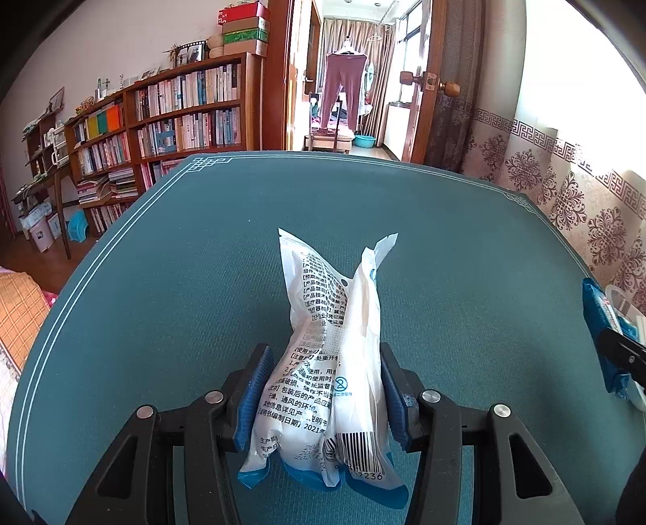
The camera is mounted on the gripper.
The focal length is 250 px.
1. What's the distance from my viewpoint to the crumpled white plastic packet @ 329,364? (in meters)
It's roughly 0.089 m from the lens.
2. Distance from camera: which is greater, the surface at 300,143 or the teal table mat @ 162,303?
Probably the surface at 300,143.
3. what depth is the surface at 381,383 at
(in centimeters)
Looks like 9.0 cm.
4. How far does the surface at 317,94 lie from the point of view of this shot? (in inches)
Around 89.6 in.
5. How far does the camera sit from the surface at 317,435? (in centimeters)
Depth: 7.3 cm.
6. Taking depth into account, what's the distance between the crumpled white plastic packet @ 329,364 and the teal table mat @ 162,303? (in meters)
~0.152 m
